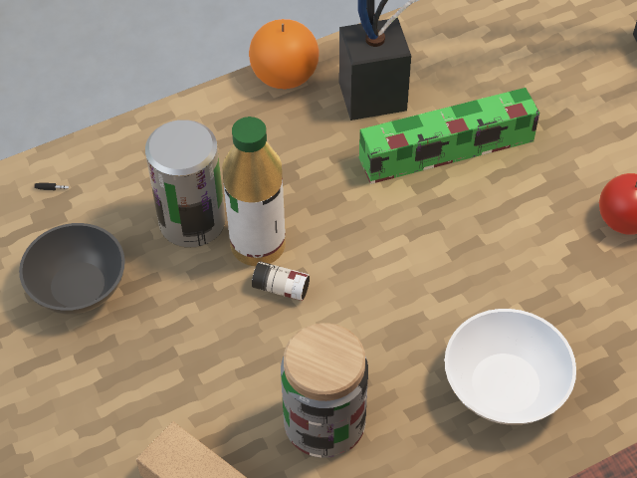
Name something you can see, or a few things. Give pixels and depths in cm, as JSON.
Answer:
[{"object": "bowl", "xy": [72, 268], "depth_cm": 121.7}, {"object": "bottle", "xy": [254, 194], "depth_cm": 112.9}]

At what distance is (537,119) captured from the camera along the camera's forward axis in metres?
1.279

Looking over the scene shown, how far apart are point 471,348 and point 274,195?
0.227 m

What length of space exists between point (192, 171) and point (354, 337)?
22.5 cm

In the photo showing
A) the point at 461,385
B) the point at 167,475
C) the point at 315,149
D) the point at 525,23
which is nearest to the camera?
the point at 167,475

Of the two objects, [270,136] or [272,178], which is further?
[270,136]

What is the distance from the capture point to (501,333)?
1.157 m

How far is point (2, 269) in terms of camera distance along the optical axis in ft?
4.009

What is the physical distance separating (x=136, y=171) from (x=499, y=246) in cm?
37.5

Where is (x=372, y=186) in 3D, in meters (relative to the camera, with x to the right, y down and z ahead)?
(0.055, -0.053, 1.277)

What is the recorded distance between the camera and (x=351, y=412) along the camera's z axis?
104.6 centimetres

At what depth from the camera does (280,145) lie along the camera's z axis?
4.294 ft

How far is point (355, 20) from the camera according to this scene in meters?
2.341

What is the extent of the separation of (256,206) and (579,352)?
0.327 meters

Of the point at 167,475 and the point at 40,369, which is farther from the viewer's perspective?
the point at 40,369

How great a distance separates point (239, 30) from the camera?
2.328 metres

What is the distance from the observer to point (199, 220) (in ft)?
3.929

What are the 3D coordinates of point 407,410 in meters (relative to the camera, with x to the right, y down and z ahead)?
(0.080, 0.154, 1.131)
